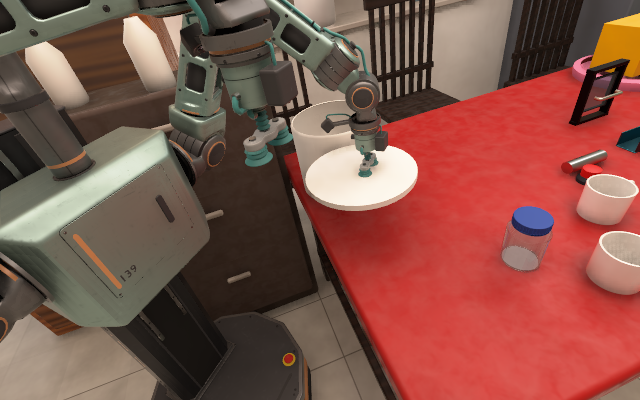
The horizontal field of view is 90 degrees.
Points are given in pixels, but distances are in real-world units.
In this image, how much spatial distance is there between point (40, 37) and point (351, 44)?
1.526ft

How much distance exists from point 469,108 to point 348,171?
91.4cm

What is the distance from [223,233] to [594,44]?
2631 mm

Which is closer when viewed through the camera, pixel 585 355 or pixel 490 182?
pixel 585 355

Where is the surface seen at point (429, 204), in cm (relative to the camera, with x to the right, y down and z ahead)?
(32.6, 1.3, 94.7)

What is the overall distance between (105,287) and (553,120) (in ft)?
4.883

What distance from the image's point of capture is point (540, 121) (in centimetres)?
121.5

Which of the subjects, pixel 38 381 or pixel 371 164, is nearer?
pixel 371 164

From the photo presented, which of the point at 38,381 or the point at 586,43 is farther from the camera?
the point at 586,43

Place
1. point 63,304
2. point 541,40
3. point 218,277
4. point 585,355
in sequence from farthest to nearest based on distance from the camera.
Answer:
point 541,40 → point 218,277 → point 585,355 → point 63,304

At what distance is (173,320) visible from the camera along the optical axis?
0.955 meters

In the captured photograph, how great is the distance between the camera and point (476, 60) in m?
2.747

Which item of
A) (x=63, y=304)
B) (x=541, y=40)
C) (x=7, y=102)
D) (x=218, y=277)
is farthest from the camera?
(x=541, y=40)

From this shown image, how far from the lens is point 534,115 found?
1.257m

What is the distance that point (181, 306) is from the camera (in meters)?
0.970

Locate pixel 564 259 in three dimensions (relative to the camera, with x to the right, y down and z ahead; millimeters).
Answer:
(559, 136, 728)

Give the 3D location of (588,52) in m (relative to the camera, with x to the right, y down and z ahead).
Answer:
(1.820, -1.000, 2.159)

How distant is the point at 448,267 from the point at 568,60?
2.436m

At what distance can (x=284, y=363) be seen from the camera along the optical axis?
115.3 cm

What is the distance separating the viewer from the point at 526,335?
611mm

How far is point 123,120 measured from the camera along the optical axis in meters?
0.901

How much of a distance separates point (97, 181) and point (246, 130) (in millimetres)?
544

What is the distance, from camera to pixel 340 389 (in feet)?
4.241
